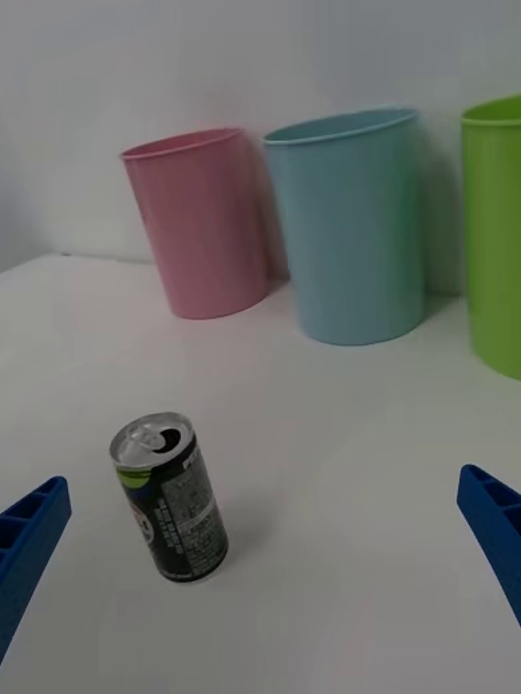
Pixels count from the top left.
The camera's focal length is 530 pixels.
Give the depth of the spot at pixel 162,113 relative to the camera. 77.7 cm
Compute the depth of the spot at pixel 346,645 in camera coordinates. 29.4 cm
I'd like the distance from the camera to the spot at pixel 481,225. 43.9 cm
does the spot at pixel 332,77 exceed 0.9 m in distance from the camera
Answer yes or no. no
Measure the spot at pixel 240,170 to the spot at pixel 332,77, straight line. 15.3 cm
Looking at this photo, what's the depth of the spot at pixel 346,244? 52.1 cm
